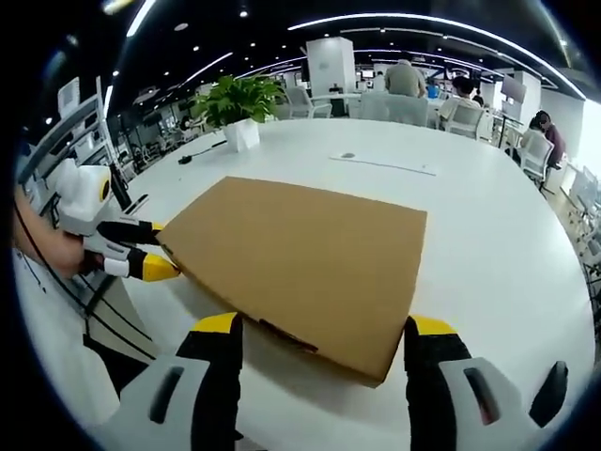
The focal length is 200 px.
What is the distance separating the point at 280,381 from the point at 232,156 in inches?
30.25

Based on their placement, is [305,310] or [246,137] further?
[246,137]

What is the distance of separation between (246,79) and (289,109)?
2184 mm

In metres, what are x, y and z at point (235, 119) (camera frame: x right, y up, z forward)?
(-0.307, 0.418, 0.628)

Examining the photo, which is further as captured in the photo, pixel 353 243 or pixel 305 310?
pixel 353 243

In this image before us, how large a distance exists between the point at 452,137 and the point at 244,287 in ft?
3.258

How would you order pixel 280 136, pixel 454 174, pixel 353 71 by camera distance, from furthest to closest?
pixel 353 71 → pixel 280 136 → pixel 454 174

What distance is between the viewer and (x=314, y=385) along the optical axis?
146 mm

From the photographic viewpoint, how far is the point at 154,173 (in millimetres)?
877

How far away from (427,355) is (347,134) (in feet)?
2.574

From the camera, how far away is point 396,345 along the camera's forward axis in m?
0.088

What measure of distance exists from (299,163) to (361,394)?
525mm

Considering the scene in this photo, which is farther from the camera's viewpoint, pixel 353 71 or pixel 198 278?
pixel 353 71

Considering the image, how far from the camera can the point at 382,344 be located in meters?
0.089

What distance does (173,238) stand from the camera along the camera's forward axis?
18.9 centimetres

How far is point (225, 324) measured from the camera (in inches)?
3.56

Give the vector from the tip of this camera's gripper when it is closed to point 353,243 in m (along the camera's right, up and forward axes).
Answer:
(0.017, 0.045, 0.017)

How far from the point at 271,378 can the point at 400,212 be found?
20.2 centimetres

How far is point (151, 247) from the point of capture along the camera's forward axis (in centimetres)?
33.1

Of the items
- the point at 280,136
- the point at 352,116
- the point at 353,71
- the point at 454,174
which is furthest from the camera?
the point at 353,71

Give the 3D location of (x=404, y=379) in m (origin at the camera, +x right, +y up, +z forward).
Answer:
(0.085, -0.144, 0.135)

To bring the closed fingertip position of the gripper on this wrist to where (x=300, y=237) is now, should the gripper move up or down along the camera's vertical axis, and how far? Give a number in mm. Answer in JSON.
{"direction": "up", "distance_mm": 49}

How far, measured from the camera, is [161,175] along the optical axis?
2.561ft

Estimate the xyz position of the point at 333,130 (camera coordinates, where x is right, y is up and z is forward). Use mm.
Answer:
(81, 441, 801)

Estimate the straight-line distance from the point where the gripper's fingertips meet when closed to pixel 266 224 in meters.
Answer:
0.097

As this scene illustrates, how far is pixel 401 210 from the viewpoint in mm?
164

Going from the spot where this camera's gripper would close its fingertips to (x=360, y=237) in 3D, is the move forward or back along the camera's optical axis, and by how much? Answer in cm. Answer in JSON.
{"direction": "forward", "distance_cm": 2.1}
